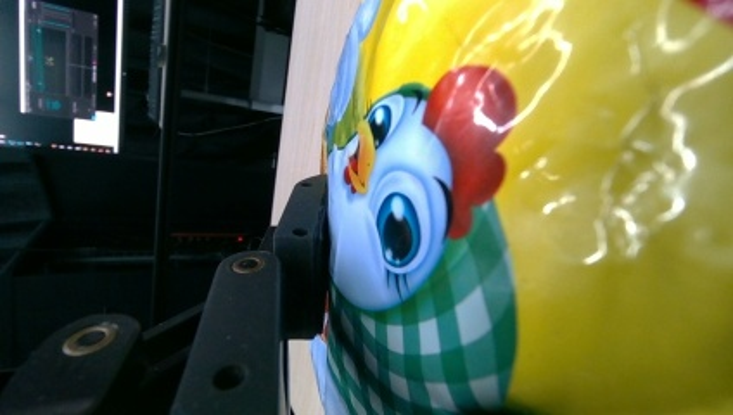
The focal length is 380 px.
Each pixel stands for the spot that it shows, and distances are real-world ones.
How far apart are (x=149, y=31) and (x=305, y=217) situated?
213.6 cm

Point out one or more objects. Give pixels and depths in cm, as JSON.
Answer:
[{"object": "pouch", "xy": [535, 215], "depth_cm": 5.1}]

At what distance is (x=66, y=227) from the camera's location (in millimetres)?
1808

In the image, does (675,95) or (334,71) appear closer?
(675,95)

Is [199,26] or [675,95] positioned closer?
[675,95]

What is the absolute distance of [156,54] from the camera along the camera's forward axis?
1476 millimetres

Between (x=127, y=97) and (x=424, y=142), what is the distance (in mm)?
2006

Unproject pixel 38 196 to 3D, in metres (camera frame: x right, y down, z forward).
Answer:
(-1.654, -0.059, 1.880)

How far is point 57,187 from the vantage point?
1.721 meters

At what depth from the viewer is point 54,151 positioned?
1.555 m

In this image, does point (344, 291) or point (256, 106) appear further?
point (256, 106)

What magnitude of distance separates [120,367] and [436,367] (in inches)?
1.99

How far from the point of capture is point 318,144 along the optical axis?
412mm

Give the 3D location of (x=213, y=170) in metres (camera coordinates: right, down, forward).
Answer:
(-0.691, -0.170, 1.693)

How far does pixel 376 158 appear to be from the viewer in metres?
0.073

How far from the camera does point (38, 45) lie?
1.473m

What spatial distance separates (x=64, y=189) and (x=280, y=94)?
111.6 cm

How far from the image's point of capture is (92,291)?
159.4 centimetres
